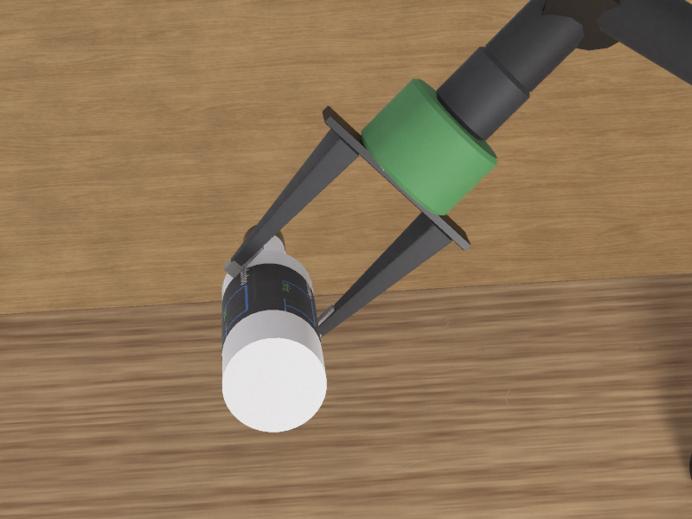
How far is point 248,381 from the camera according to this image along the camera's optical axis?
2.769 feet

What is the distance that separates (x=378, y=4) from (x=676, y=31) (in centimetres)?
123.4

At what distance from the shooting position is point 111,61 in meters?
2.000

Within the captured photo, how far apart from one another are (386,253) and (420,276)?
0.871 metres

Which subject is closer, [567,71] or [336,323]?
[336,323]

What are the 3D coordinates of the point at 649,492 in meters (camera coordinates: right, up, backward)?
(0.207, -0.159, -1.009)

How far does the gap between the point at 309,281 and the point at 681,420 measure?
11.34 inches

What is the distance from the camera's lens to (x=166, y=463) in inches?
40.31

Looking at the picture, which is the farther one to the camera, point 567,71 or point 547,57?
point 567,71

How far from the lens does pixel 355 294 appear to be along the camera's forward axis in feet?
3.105

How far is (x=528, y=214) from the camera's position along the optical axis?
1.866m

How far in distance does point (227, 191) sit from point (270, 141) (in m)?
0.094

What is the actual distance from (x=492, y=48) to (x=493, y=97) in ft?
0.101

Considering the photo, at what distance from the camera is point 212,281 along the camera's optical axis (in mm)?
1821

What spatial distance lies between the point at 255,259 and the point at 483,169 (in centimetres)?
16.0

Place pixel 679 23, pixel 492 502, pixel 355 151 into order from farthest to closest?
pixel 492 502 → pixel 355 151 → pixel 679 23

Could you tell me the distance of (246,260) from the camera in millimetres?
936

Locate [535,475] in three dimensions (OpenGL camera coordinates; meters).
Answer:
(0.131, -0.148, -1.016)

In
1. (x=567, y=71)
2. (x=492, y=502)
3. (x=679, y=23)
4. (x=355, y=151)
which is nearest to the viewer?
(x=679, y=23)

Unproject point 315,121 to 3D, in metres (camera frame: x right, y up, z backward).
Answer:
(-0.040, 0.182, -1.945)

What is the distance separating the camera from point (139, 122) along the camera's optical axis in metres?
1.947

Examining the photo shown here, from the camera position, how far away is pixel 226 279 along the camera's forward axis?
960 mm
